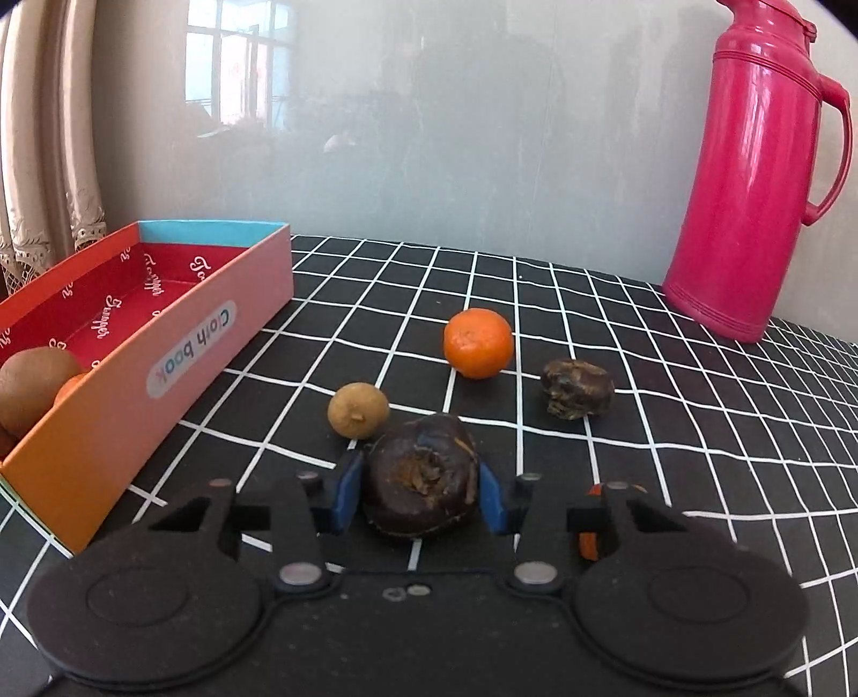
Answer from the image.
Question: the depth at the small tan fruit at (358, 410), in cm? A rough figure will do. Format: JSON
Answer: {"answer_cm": 17}

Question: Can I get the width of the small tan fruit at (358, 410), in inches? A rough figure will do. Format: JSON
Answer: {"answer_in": 1}

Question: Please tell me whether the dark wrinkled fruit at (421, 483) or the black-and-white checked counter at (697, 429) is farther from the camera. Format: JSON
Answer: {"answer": "black-and-white checked counter"}

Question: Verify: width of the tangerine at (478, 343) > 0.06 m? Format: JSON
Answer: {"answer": false}

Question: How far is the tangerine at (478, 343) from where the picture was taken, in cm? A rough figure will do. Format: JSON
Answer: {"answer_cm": 21}

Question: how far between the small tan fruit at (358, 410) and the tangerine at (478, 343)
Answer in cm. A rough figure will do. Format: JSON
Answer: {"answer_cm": 7}

